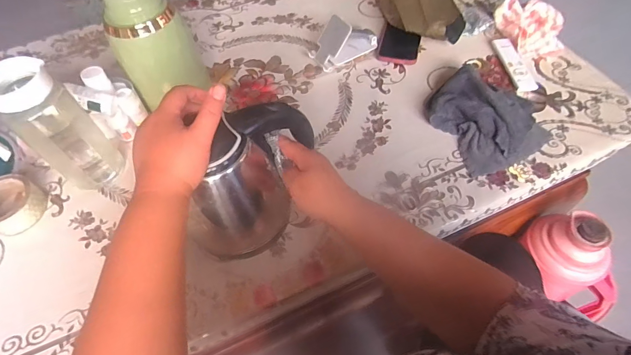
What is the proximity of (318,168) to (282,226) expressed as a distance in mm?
143

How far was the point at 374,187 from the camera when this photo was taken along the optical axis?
0.566 meters

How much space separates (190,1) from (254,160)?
2.174ft

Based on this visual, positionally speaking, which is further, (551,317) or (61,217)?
(61,217)

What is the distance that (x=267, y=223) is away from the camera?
0.510 meters

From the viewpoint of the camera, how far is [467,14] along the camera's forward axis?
78.0cm

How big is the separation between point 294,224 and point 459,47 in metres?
0.509

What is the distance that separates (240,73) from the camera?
73.5cm

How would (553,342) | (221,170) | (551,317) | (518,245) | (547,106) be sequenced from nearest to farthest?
(553,342) < (551,317) < (221,170) < (518,245) < (547,106)

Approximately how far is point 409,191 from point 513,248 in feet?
0.627

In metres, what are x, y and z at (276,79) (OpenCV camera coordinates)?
(-0.079, -0.198, 0.720)

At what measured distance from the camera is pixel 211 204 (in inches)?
17.44

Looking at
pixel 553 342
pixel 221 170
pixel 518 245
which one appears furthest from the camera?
pixel 518 245

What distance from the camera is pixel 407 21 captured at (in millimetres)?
715

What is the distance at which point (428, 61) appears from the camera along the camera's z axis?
2.367 feet

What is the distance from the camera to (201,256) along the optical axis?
0.514 metres

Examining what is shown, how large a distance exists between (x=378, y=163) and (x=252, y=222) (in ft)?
0.763

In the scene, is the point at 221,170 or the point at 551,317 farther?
the point at 221,170

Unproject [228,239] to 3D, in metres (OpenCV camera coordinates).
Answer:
(-0.121, 0.086, 0.497)

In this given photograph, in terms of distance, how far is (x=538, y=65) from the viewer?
0.697 m

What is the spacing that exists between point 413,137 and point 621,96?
1.295 ft

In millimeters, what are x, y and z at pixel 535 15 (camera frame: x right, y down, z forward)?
(452, -332, 734)

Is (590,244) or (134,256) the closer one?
(134,256)
